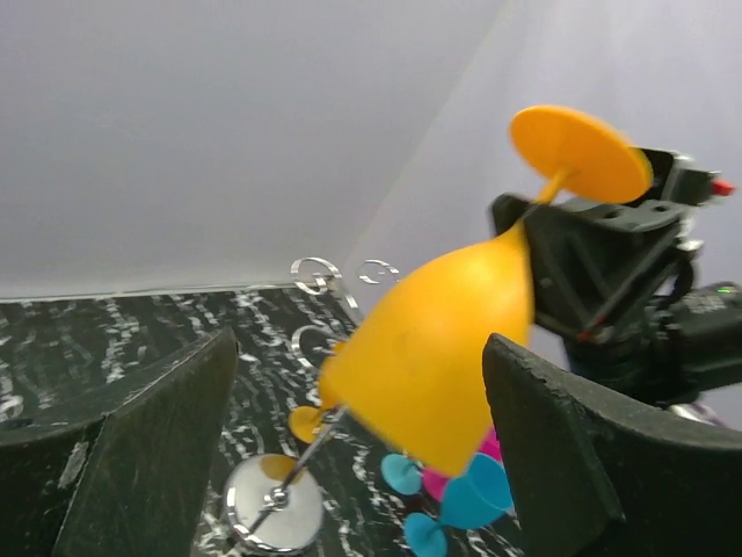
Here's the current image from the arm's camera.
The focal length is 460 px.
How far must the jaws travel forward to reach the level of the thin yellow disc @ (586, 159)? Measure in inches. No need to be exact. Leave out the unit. 4
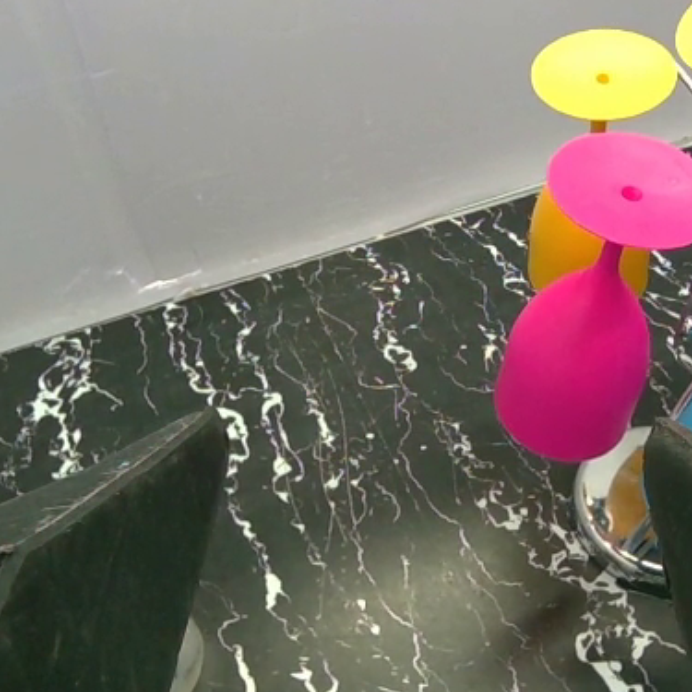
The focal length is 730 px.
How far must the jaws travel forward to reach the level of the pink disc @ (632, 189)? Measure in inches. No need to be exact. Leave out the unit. 7
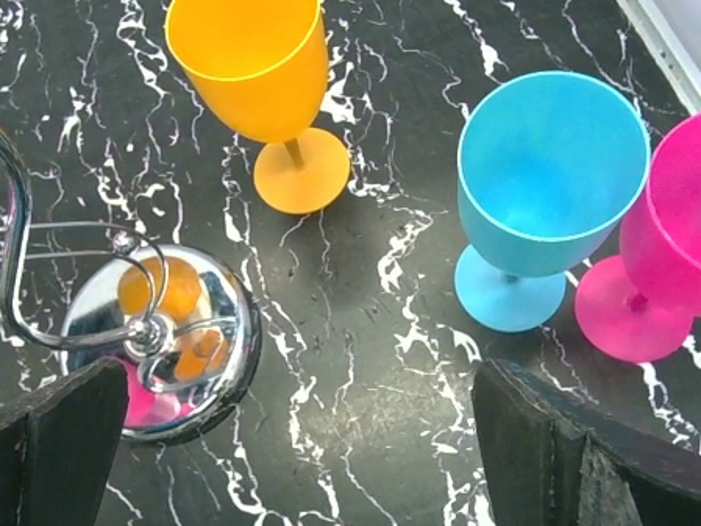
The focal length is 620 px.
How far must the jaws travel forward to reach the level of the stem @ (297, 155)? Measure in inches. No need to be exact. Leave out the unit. 11
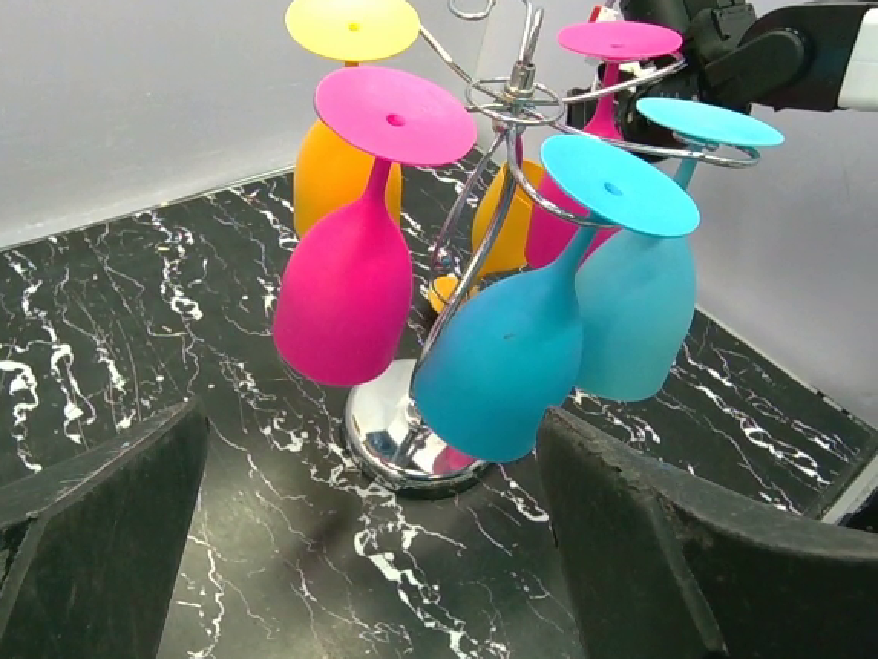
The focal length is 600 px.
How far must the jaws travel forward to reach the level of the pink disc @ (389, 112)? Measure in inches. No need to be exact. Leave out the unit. 7
